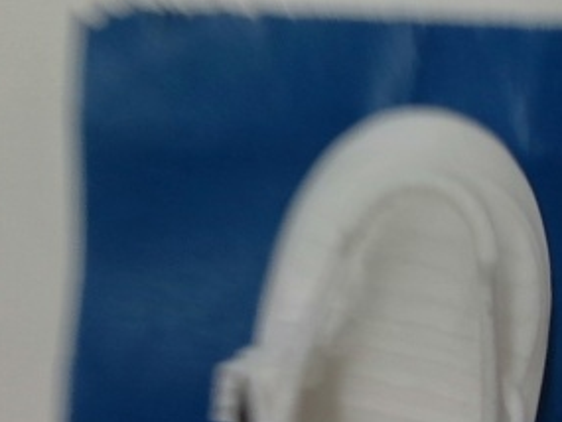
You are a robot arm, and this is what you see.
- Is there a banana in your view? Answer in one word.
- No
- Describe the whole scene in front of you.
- A white object with a rounded end and a ridged inner surface, resembling a shoe, lies on a dark blue sheet with a frayed top edge. The sheet rests on a plain pale surface, and the picture is rather blurry.
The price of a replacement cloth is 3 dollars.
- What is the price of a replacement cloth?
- A replacement cloth costs 3 dollars.
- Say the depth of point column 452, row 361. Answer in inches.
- 6.5 inches
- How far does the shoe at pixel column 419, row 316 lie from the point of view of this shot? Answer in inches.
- 6.4 inches
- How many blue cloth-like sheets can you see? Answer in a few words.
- One blue sheet
